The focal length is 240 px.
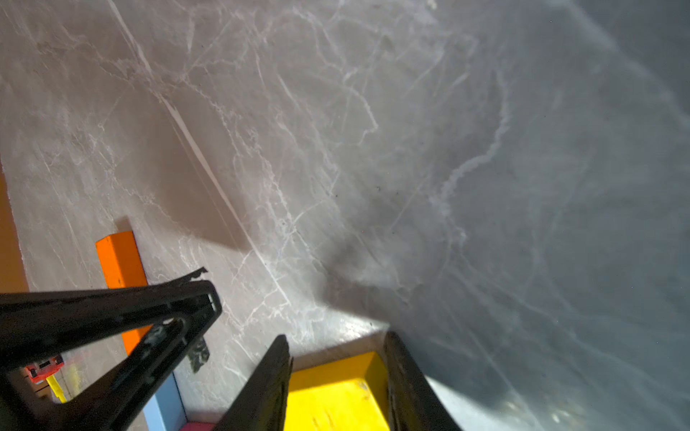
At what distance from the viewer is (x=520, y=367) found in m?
0.077

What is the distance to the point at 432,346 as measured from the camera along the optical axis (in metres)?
0.089

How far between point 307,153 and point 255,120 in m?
0.032

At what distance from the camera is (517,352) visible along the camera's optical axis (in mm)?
77

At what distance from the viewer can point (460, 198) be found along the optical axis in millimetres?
78

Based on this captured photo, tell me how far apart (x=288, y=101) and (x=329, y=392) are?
11.2 cm

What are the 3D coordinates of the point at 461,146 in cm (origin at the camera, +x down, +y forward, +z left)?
(-1.9, 7.6, -3.9)

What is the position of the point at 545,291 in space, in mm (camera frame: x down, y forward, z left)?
(22, 71, -61)

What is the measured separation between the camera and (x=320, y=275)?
0.108 meters

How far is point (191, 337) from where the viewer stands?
0.322 ft

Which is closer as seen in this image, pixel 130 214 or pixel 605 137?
pixel 605 137

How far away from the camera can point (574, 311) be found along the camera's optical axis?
0.069 metres

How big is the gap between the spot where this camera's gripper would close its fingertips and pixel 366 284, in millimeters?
25

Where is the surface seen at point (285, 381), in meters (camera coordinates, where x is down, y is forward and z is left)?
(0.059, 0.089, 0.019)

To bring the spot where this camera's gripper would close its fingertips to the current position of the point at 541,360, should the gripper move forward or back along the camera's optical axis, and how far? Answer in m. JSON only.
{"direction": "back", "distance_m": 0.021}

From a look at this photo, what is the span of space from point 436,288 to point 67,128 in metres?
0.315

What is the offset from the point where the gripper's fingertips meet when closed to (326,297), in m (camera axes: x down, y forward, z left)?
(-0.014, 0.013, 0.006)

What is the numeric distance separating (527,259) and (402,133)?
0.053 meters

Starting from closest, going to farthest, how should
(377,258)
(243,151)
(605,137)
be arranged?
1. (605,137)
2. (377,258)
3. (243,151)

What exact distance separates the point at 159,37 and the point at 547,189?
193 mm

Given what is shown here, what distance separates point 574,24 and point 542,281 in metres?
0.064

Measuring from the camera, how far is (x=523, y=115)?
0.222 feet

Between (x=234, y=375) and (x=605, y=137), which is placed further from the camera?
(x=234, y=375)

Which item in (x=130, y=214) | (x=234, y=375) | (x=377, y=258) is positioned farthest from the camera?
(x=130, y=214)

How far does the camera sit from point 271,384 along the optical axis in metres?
0.071

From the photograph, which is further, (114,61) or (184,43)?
(114,61)

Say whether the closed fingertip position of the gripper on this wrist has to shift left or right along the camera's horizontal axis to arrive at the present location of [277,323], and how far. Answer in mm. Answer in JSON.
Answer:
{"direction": "left", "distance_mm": 32}
